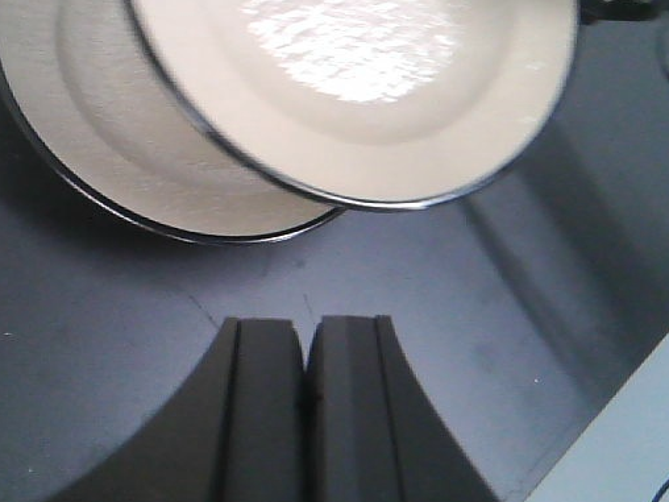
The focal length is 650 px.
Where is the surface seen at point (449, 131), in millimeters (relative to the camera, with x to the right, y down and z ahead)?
(51, -54, 290)

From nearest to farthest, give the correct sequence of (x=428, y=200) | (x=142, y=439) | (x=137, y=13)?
(x=142, y=439) → (x=137, y=13) → (x=428, y=200)

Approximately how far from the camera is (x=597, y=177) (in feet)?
1.559

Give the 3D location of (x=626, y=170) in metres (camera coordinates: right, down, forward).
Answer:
(0.214, -0.060, 0.487)

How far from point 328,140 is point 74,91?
13.1 cm

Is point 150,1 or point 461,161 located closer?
point 150,1

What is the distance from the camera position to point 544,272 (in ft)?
1.433

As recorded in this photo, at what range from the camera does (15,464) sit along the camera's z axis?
285 mm

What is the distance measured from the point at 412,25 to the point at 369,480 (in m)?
0.256

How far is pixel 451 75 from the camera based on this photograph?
0.299m

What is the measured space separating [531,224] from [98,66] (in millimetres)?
288

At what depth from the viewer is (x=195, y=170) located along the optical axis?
1.056ft

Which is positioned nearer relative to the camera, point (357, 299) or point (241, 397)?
point (241, 397)

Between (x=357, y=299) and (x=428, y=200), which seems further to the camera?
(x=357, y=299)

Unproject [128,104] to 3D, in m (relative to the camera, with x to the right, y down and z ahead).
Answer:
(-0.105, -0.074, 0.325)

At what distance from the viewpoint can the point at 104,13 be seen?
33.1 cm

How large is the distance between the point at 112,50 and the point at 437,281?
0.227 metres

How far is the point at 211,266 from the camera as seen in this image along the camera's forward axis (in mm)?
336

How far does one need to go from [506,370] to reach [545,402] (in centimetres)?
3.2

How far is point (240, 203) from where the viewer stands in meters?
0.319

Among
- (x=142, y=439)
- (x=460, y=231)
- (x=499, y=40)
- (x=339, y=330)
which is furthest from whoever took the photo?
(x=460, y=231)

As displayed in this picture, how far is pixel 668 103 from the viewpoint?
52.1cm

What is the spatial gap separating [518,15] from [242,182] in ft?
0.513
